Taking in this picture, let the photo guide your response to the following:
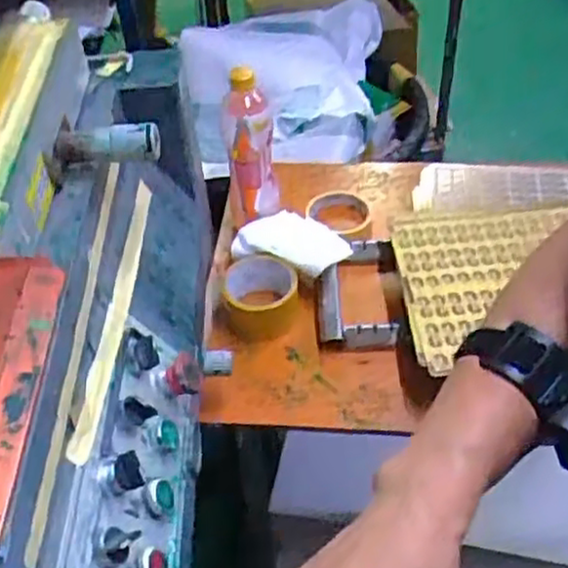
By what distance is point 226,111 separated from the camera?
878 millimetres

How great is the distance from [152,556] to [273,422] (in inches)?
10.81

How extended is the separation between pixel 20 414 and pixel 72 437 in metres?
0.133

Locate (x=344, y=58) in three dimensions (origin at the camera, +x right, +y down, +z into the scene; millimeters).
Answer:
(111, -420, 1364)

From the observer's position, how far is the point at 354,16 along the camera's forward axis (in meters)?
1.346

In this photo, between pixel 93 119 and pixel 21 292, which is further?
pixel 93 119

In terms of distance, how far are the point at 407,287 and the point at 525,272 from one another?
0.369 metres

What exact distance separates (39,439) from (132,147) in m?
0.286

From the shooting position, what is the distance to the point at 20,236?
22.69 inches

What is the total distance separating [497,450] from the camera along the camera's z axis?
1.334ft

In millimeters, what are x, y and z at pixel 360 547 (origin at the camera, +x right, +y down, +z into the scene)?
(40, 138, 385)

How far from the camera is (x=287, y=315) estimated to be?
34.61 inches

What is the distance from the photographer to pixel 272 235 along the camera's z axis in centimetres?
92.3

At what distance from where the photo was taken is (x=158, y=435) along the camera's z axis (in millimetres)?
636

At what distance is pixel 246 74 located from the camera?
2.813ft

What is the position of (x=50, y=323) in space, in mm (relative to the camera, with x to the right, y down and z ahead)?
(-152, 26, 471)

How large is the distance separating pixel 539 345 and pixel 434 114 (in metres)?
1.518

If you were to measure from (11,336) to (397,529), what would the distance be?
264 mm

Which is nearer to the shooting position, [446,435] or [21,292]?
[446,435]

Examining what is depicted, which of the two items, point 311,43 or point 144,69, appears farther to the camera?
point 311,43

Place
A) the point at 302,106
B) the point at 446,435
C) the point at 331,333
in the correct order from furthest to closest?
the point at 302,106 > the point at 331,333 > the point at 446,435

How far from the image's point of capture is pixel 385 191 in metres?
1.036

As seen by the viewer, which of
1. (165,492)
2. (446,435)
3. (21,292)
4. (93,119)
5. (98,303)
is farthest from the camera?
(93,119)
